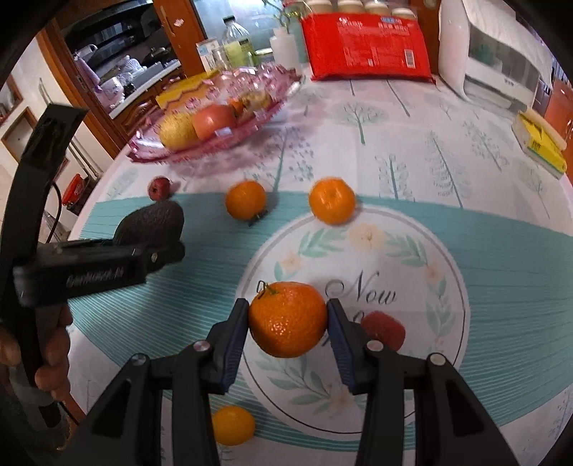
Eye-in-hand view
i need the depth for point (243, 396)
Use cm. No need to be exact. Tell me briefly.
In camera coordinates, point (243, 396) has a depth of 14 cm.
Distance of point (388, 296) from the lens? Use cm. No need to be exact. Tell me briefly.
Judging by eye, point (388, 296) is 16 cm from the camera.
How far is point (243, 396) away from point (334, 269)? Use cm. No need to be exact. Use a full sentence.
The segment joining point (243, 396) and point (334, 269) has a length of 13 cm.
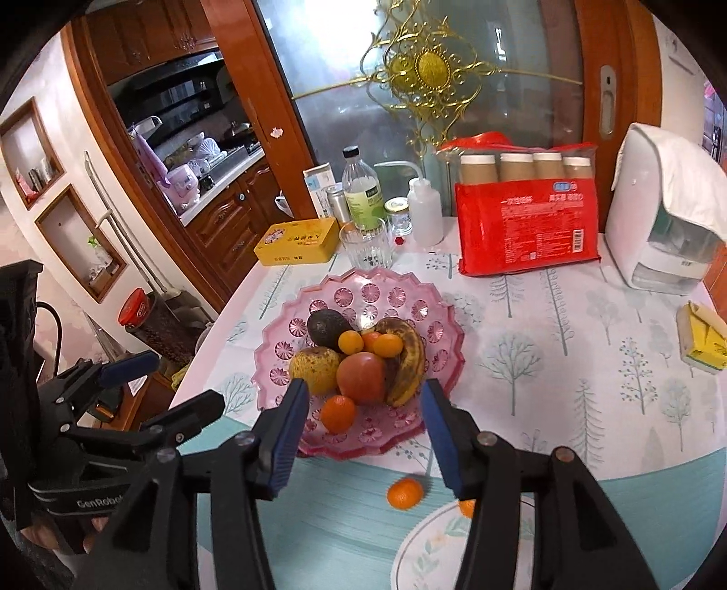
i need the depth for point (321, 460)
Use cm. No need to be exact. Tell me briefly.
In camera coordinates, point (321, 460) has a depth of 32 cm.
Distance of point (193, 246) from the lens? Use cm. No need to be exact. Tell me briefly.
Judging by eye, point (193, 246) is 108 cm from the camera.
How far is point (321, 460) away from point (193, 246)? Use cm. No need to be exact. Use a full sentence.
The segment joining point (321, 460) and point (193, 246) has a length of 116 cm.
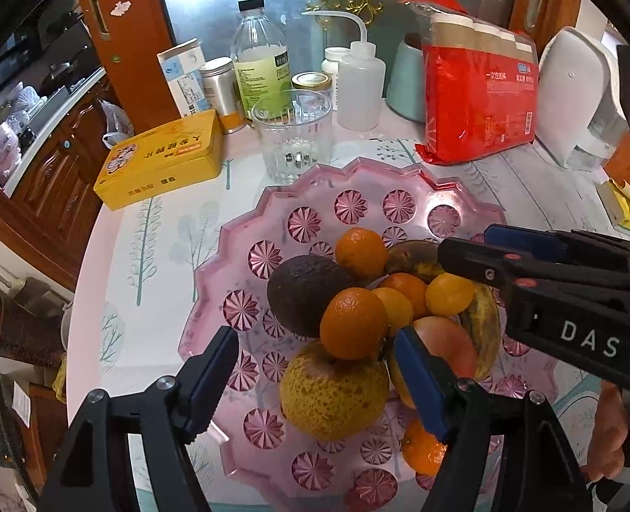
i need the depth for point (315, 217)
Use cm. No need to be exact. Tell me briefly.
In camera coordinates, point (315, 217) has a depth of 22 cm.
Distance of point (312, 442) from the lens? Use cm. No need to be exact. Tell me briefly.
Judging by eye, point (312, 442) is 14 cm from the camera.
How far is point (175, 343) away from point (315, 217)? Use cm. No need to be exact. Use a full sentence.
The segment joining point (175, 343) and point (315, 217) has a length of 17 cm.
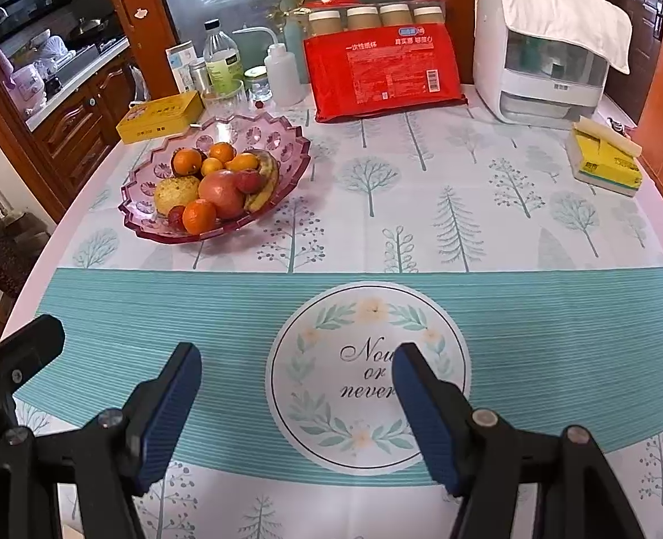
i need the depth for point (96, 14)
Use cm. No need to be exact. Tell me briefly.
In camera coordinates, point (96, 14) has a depth of 132 cm.
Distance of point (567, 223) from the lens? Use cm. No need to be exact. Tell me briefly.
Judging by eye, point (567, 223) is 42 cm from the camera.
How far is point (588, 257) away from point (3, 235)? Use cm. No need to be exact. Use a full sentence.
The segment joining point (588, 257) and point (3, 235) has a length of 177 cm.
